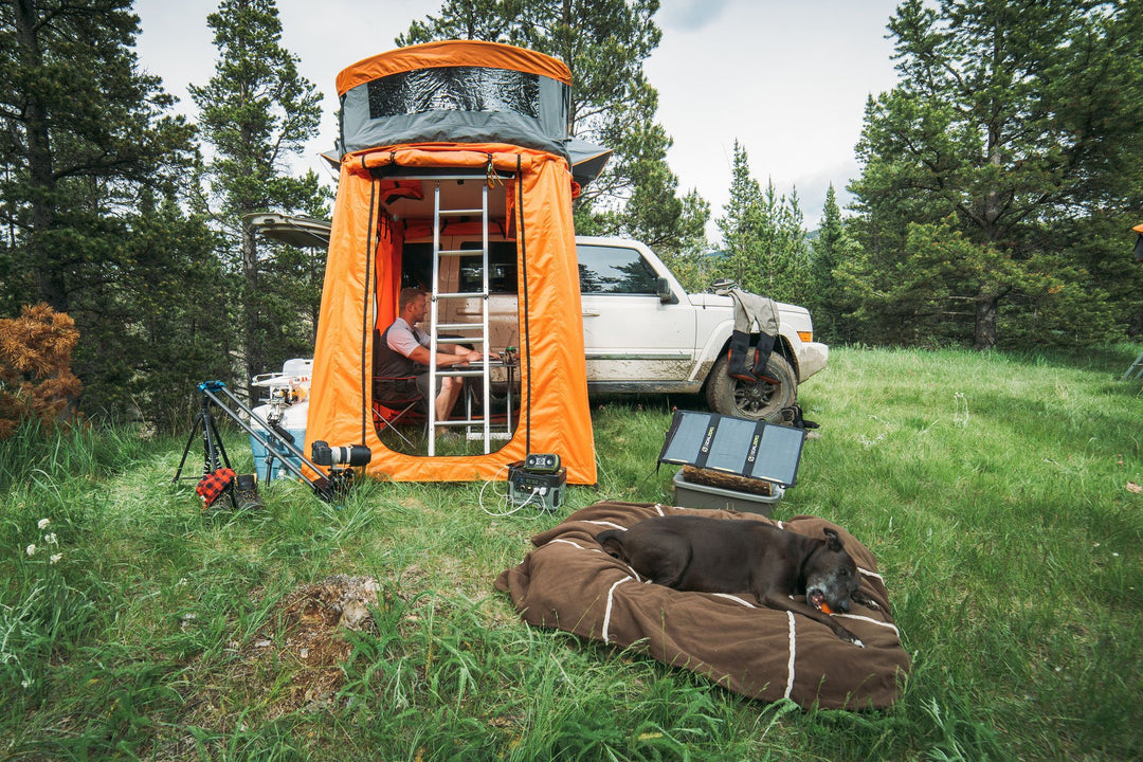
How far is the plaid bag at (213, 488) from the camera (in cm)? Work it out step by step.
Opposite edges: (234, 471), (202, 505)
Physical size ≈ 27.5 cm
Apparent size = √((234 - 202)² + (505 - 471)²) = 47 px
Focal length ≈ 510 px
Distance = focal length · physical size / apparent size = 510 · 27.5 / 47 = 298.4 cm
